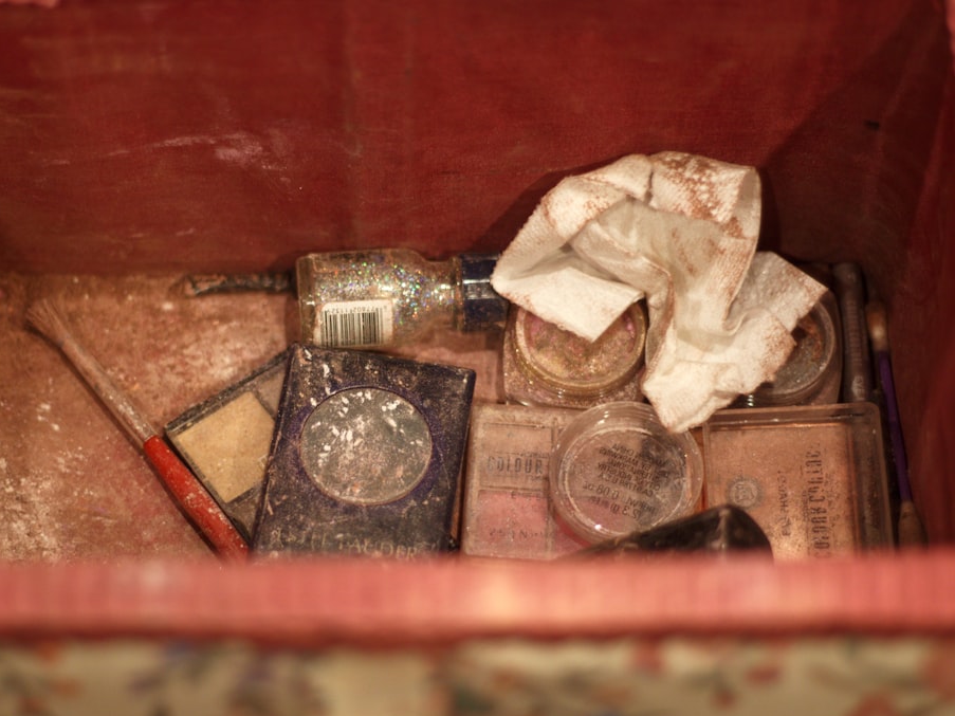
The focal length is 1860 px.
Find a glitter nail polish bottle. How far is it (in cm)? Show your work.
Pixel: (392, 297)
Edge pixels: (298, 299), (501, 297)
Apparent size = √((501 − 298)² + (299 − 297)²) = 203 px
Real size ≈ 5.8 cm
Depth = focal length × real size ÷ apparent size = 1860 × 5.8 ÷ 203 = 53.1 cm
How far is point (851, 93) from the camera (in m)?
0.492
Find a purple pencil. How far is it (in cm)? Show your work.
Pixel: (895, 427)
Edge pixels: (874, 301), (913, 544)
Apparent size = √((913 − 874)² + (544 − 301)²) = 246 px
Real size ≈ 6.7 cm
Depth = focal length × real size ÷ apparent size = 1860 × 6.7 ÷ 246 = 50.7 cm
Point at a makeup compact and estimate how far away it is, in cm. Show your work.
Pixel: (365, 455)
Edge pixels: (289, 552), (430, 363)
Apparent size = √((430 − 289)² + (552 − 363)²) = 236 px
Real size ≈ 6.6 cm
Depth = focal length × real size ÷ apparent size = 1860 × 6.6 ÷ 236 = 52.0 cm
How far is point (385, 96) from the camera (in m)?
0.501
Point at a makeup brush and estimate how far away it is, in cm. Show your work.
Pixel: (143, 436)
Edge pixels: (36, 304), (241, 557)
Apparent size = √((241 − 36)² + (557 − 304)²) = 326 px
Real size ≈ 9.2 cm
Depth = focal length × real size ÷ apparent size = 1860 × 9.2 ÷ 326 = 52.5 cm
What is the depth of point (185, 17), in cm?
48.0
